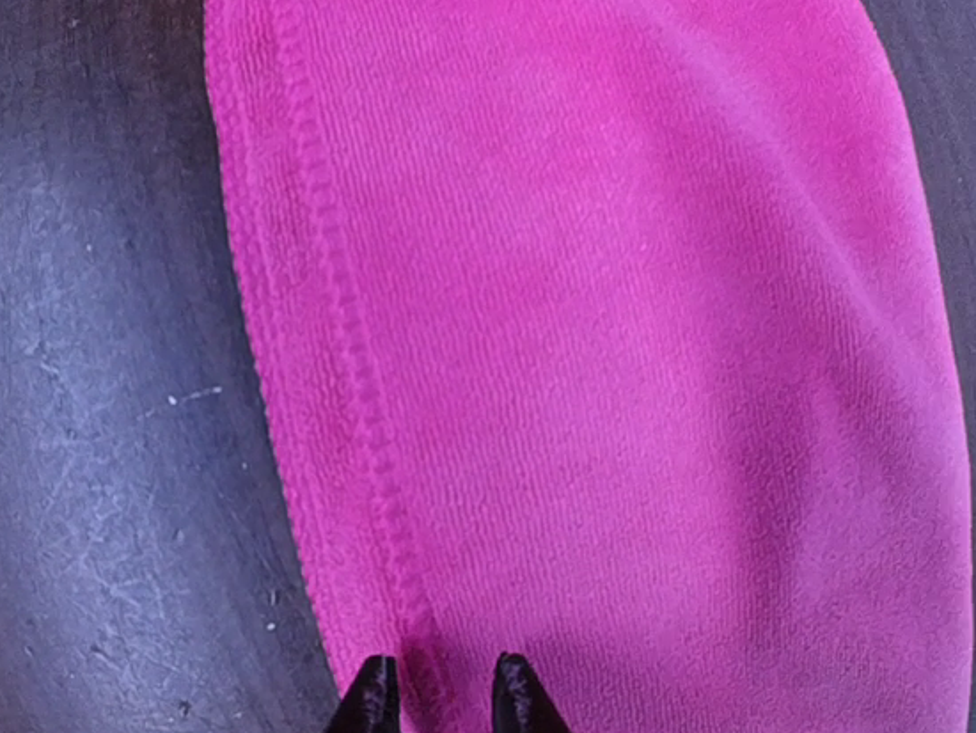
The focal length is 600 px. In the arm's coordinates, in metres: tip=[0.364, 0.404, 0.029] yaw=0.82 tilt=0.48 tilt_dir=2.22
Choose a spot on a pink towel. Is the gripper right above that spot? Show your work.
Pink towel: pixel (590, 268)
Spot straight below the gripper: (448, 680)
Gap right in the image ≈ 0.026 m
Gap up in the image ≈ 0.069 m
Image right, in the arm's axes = (cos(yaw), sin(yaw)) = (cos(0.82), sin(0.82)) = (0.682, 0.731)
Image up, in the arm's axes = (-sin(yaw), cos(yaw)) = (-0.731, 0.682)
Move = gap right * image right + gap up * image up = 0.026 * (0.682, 0.731) + 0.069 * (-0.731, 0.682) = (-0.033, 0.066) m
New position = tip + move = (0.364, 0.404) + (-0.033, 0.066) = (0.331, 0.470) m
Distance to move = sqrt((-0.033)^2 + 0.066^2) = 0.074 m
Lined up (within 0.02 m)? 0.074 >= 0.02, so no
